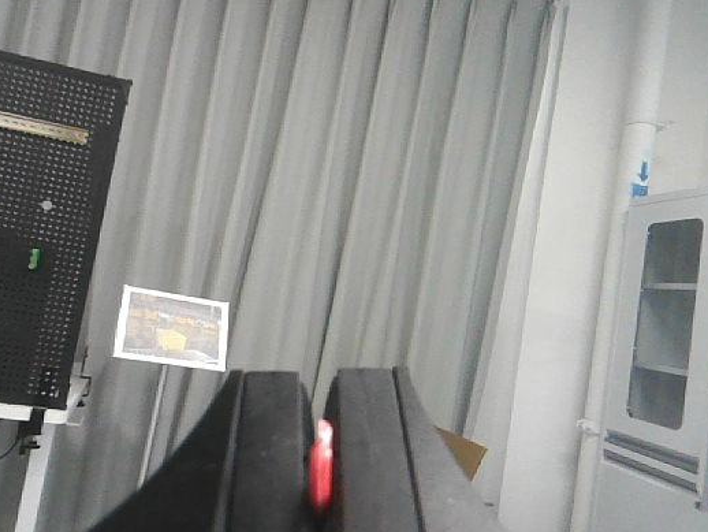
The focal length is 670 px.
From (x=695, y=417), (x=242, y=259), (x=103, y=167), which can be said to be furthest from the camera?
(x=242, y=259)

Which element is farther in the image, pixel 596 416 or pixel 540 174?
pixel 540 174

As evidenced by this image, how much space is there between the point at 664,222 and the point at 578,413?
763mm

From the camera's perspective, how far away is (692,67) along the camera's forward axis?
278.9cm

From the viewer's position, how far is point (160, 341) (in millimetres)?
1762

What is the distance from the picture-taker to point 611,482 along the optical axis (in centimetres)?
230.2

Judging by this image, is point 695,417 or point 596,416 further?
point 596,416

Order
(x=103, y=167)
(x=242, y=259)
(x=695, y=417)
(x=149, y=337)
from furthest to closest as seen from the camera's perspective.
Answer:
(x=242, y=259) > (x=695, y=417) > (x=149, y=337) > (x=103, y=167)

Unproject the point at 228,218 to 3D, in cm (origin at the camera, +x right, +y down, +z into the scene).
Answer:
(-43.0, -16.5, 229.5)

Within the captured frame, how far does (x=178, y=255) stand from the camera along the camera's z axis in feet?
7.352

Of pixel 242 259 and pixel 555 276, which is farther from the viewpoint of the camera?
pixel 555 276

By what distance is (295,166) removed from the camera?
7.917 feet

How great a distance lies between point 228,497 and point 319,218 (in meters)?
2.353

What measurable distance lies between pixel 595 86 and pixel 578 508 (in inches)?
61.04

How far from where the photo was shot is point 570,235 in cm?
259.9

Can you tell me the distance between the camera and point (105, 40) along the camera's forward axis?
2.262m

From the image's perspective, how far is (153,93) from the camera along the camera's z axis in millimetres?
2265

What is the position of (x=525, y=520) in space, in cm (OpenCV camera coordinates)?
(60.9, 90.6, 249.5)

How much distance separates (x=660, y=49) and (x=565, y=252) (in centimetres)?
83.0

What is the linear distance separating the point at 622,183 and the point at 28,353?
2073 millimetres

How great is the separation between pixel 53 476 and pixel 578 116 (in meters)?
2.249

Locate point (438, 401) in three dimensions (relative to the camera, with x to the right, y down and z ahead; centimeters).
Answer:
(30.3, 49.1, 249.4)

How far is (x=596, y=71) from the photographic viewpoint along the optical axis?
2656mm
